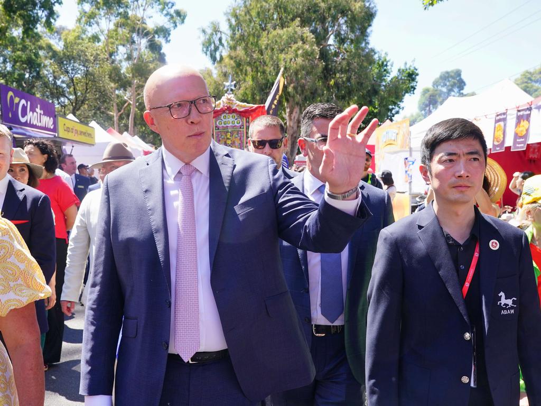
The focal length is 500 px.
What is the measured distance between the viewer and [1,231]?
1732 mm

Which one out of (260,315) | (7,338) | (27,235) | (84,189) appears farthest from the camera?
(84,189)

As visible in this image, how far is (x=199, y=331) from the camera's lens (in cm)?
207

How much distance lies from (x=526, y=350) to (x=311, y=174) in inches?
63.2

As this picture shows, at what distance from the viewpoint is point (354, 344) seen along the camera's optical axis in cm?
286

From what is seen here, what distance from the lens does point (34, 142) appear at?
5.65 m

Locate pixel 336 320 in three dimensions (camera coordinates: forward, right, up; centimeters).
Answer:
(294, 39, -69)

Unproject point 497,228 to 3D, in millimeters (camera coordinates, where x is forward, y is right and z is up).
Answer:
(2328, 1062, -117)

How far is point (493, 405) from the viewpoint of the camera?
7.09 ft

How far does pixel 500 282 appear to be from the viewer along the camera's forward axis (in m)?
2.21

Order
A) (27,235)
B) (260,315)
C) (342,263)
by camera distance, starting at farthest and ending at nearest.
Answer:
(27,235)
(342,263)
(260,315)

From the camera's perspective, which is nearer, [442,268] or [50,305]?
[442,268]

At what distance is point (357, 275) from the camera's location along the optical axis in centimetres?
294

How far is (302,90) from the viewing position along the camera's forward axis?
27.5 metres

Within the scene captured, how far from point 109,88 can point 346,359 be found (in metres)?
43.5

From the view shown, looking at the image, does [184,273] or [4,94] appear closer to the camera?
[184,273]

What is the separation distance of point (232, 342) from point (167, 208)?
0.64m

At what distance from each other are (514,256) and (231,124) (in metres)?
9.98

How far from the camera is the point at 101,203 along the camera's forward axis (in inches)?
89.5

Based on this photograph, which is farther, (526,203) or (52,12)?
(52,12)

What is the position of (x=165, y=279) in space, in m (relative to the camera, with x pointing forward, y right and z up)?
(2.06, -0.43, -0.32)

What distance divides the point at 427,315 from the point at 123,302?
4.47 ft

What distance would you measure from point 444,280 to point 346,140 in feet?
2.88
